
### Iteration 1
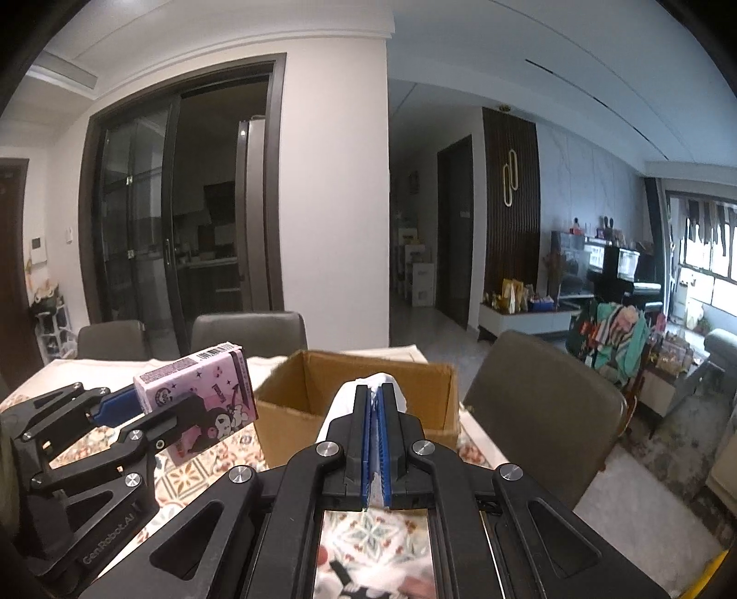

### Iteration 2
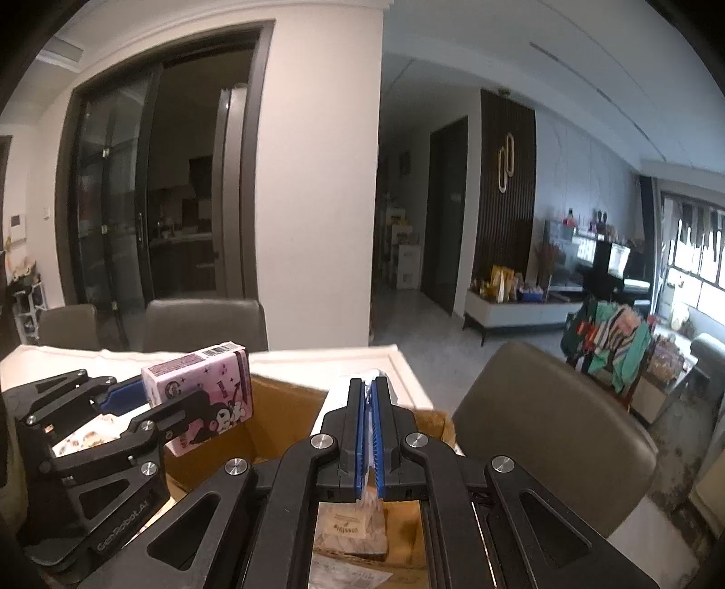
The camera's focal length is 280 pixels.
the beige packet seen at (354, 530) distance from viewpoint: 0.7 feet
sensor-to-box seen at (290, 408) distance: 0.9 feet
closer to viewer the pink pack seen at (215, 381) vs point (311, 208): the pink pack seen at (215, 381)
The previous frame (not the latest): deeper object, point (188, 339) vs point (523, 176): point (523, 176)
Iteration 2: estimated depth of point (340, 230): 4.3 feet
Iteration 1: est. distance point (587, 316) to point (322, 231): 4.6 feet
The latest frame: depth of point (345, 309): 4.8 feet
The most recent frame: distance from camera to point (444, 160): 9.1 feet
